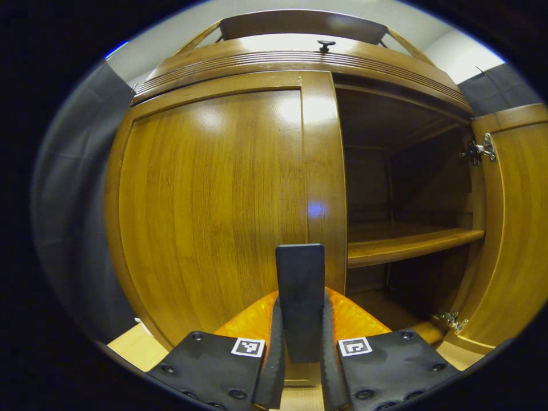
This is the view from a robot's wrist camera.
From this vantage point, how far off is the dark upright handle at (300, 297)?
10.4 centimetres

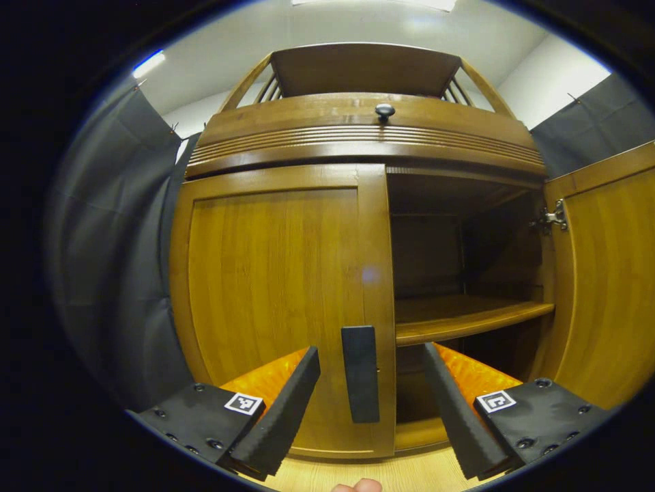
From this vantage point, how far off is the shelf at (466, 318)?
24.8 centimetres

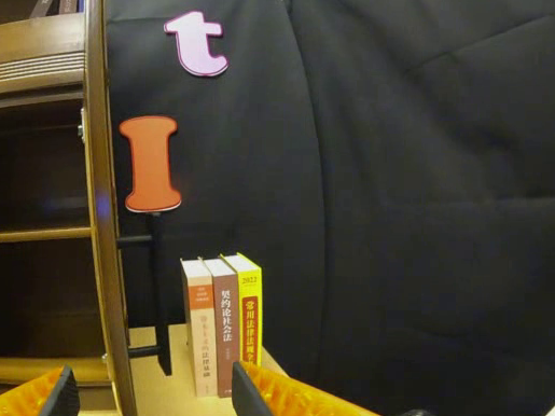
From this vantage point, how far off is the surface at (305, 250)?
114.6 centimetres

